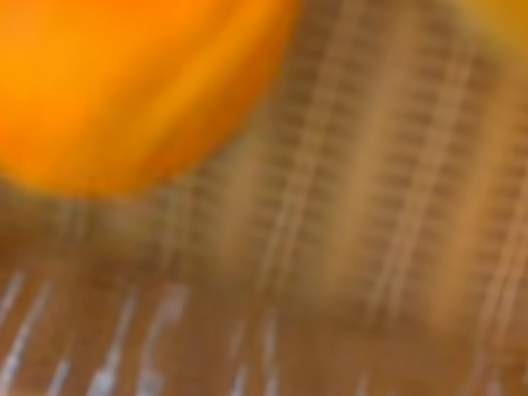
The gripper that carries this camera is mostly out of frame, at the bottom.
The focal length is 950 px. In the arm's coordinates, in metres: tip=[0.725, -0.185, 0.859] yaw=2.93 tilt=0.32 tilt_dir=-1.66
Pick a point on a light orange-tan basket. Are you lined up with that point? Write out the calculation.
Light orange-tan basket: pixel (326, 331)
Going straight down, the gripper lands at: (198, 241)
Offset right in the image ≈ 0.031 m
Offset up in the image ≈ -0.020 m
Image right, in the arm's axes = (cos(yaw), sin(yaw)) = (cos(2.93), sin(2.93)) = (-0.978, 0.210)
Image up, in the arm's axes = (-sin(yaw), cos(yaw)) = (-0.210, -0.978)
Move = offset right * image right + offset up * image up = 0.031 * (-0.978, 0.210) + (-0.020) * (-0.210, -0.978) = (-0.026, 0.026) m
Goal = tip + move = (0.725, -0.185) + (-0.026, 0.026) = (0.699, -0.159) m
Distance to move = sqrt((-0.026)^2 + 0.026^2) = 0.037 m
Lined up (within 0.02 m)? 0.037 >= 0.02, so no
